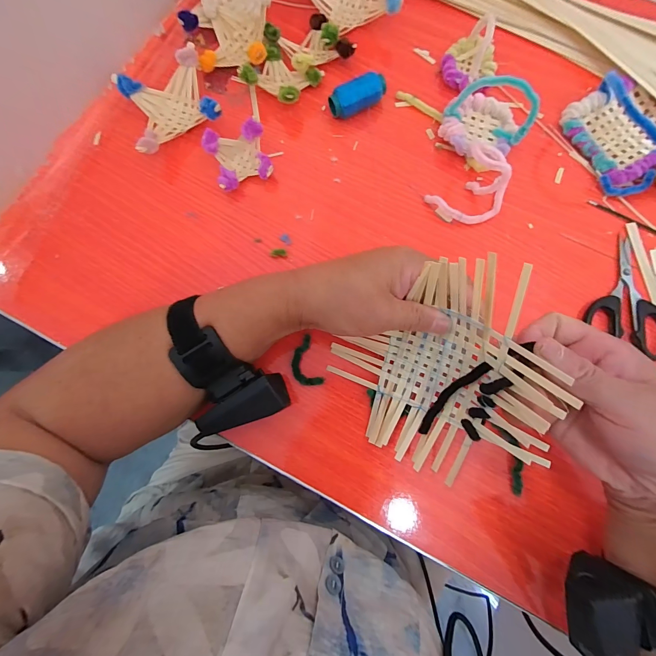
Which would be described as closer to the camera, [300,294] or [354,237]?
[300,294]

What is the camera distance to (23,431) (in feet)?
0.684

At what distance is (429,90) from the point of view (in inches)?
13.07

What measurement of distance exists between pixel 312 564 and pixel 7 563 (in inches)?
6.63

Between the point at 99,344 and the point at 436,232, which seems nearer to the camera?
the point at 99,344

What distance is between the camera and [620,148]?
31.1 cm

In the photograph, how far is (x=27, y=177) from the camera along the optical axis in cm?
30.2

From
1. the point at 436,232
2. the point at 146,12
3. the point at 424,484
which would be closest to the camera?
the point at 424,484

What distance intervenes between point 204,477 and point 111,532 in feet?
0.348

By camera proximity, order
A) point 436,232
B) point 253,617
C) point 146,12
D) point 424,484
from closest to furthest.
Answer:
point 253,617 < point 424,484 < point 436,232 < point 146,12

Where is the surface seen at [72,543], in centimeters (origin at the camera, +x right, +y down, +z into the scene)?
(-15.2, 12.8, 19.3)

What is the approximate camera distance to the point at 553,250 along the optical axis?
0.300 m

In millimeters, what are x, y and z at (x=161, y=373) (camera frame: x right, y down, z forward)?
(-115, 32, 223)

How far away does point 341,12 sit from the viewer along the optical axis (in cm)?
34.8

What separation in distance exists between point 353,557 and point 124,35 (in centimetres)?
54.7

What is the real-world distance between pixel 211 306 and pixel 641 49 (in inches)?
18.79

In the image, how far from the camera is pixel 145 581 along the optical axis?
0.171 meters

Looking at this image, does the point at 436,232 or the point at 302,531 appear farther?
the point at 436,232

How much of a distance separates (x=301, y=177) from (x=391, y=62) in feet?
0.526

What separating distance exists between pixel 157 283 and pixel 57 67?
0.214 m

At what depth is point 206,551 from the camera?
0.196 metres

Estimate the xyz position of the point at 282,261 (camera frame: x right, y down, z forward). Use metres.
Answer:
(-0.043, -0.063, 0.307)

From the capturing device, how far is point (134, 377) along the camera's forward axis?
8.63 inches
